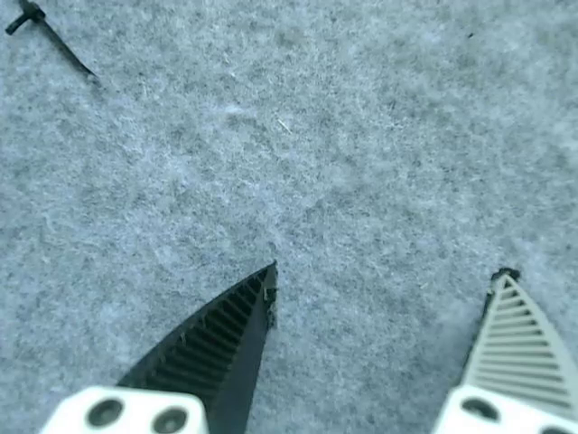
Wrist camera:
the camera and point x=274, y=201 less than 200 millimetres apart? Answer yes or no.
Yes.
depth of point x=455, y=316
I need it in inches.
Roughly 5.0 inches from the viewpoint.
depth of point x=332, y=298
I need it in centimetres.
Its depth is about 13.1 centimetres.
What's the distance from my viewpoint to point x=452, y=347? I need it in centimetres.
It's 12.8 centimetres away.
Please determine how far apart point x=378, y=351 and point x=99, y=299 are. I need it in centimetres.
9.3 centimetres
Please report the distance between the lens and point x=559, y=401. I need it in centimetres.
Close to 7.8 centimetres.
